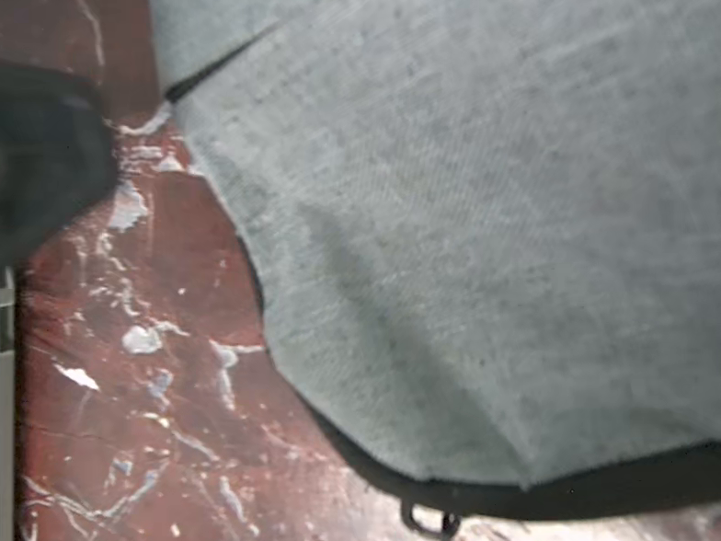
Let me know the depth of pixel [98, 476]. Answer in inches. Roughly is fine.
7
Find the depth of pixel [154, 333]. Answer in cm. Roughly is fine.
17
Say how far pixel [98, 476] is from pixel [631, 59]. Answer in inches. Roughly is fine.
7
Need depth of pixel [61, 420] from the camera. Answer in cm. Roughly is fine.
19
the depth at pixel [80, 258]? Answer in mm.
177
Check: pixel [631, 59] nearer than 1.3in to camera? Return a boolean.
False
